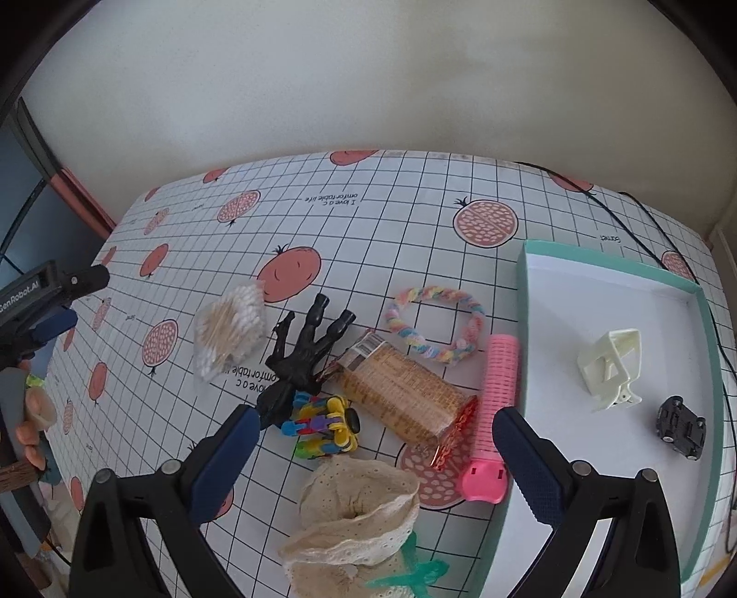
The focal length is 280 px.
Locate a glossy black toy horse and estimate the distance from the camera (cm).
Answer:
(303, 354), 19.7 cm

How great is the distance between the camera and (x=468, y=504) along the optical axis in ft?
0.497

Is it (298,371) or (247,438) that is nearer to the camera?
(247,438)

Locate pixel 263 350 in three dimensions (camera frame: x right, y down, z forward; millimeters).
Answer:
(-95, 22, 233)

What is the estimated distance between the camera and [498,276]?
220mm

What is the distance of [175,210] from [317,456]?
1.697 ft

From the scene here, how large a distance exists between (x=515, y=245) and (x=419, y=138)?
0.263 metres

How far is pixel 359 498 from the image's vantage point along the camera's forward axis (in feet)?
0.486

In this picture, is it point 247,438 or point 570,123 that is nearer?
point 247,438

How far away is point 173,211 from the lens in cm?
41.0

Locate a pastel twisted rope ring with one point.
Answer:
(435, 324)

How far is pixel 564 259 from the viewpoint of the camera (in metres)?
0.194

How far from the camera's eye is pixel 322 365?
0.704 ft

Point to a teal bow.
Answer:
[409, 574]

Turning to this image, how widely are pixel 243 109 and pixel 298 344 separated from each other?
0.484 m

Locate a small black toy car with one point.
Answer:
(681,425)

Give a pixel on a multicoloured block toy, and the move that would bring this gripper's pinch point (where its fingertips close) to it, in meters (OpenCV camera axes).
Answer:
(324, 425), offset (-0.030, 0.022, 0.028)

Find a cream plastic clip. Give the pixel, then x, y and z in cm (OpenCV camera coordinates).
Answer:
[607,368], at (18.1, 3.3, 16.2)

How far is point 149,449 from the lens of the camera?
20.9 centimetres

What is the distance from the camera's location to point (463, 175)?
11.16 inches

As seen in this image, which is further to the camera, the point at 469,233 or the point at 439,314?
the point at 469,233

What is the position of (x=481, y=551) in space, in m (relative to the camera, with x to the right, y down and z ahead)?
(0.072, 0.151, 0.133)

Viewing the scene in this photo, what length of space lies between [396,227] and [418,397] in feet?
0.562
